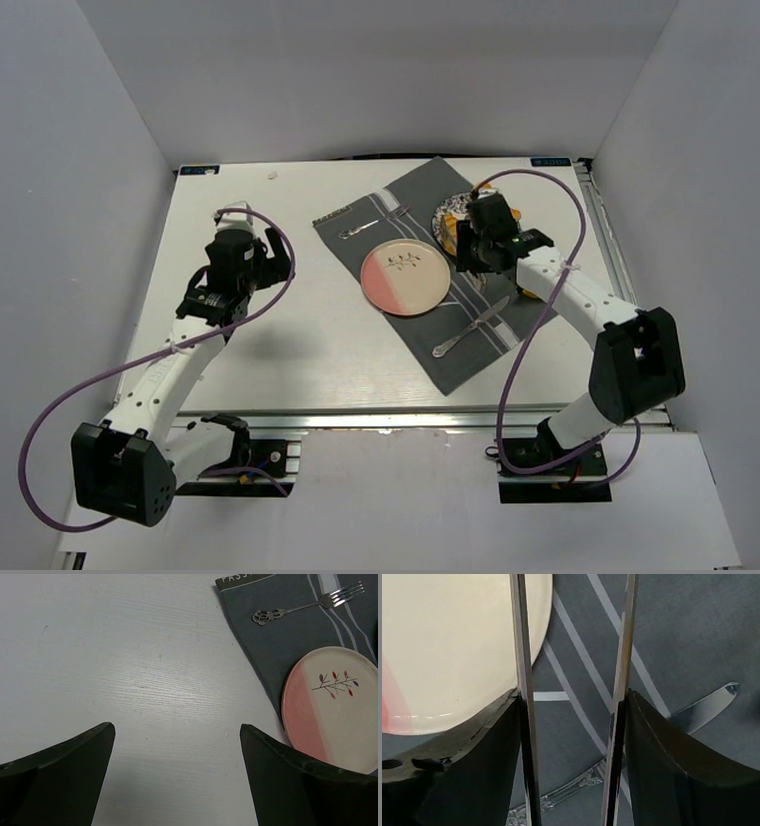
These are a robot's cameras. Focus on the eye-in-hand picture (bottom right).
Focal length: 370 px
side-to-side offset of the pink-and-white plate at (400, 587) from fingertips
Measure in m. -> I'd say 0.125 m to the left.
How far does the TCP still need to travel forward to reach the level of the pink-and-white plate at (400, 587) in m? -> The pink-and-white plate at (400, 587): 0.117 m.
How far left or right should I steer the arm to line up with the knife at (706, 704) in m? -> Probably 0.089 m to the right.
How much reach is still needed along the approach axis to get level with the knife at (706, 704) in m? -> Roughly 0.059 m.
